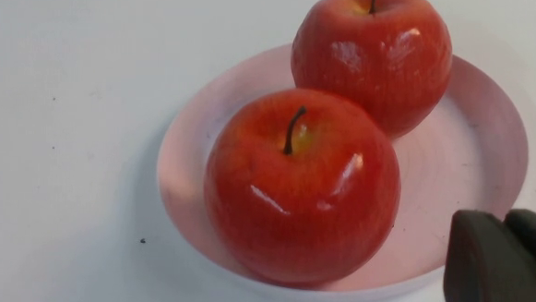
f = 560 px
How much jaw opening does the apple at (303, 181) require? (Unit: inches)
Approximately 3.2 inches.
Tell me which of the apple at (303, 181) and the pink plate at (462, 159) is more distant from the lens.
The pink plate, it's more distant.
